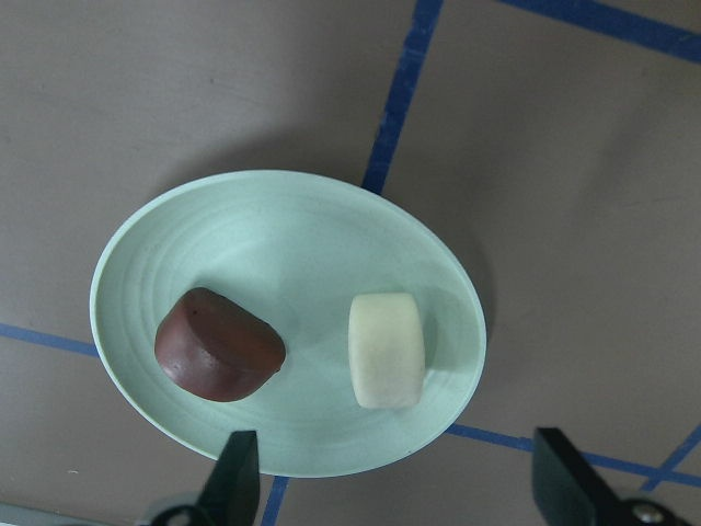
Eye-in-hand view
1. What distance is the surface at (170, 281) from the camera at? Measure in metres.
about 0.265 m
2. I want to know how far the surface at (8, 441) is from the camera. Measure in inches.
about 13.6 in
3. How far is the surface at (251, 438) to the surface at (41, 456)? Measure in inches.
about 11.8 in
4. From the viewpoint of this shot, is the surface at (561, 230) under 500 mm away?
yep
